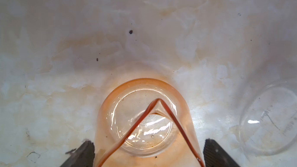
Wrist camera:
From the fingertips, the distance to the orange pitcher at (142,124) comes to 3 inches.
